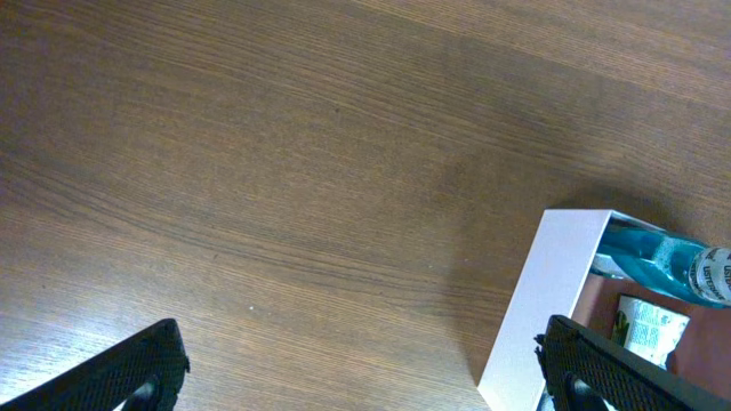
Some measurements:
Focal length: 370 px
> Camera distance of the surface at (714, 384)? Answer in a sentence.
It's about 367 millimetres away.
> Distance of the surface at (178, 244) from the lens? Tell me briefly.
Looks like 351 millimetres.
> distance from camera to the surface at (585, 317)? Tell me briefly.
Looks like 365 millimetres.
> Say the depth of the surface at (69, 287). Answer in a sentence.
That's 346 millimetres.
